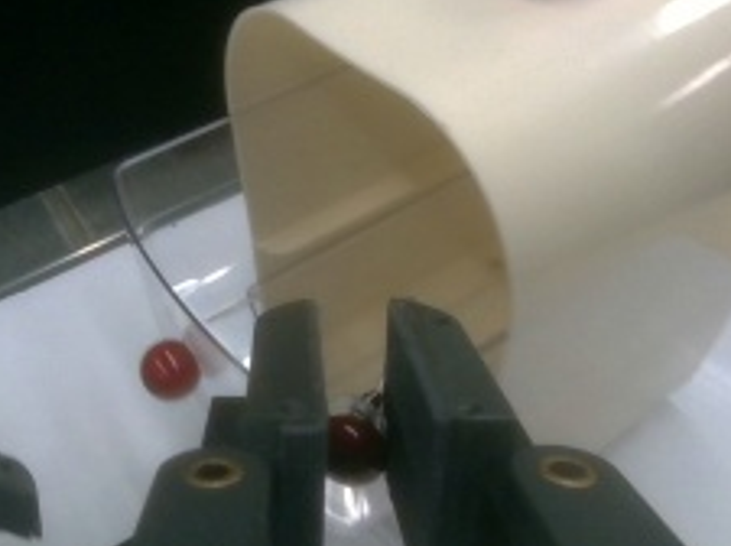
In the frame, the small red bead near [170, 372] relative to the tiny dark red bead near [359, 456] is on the left.
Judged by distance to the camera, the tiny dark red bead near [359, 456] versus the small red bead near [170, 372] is closer.
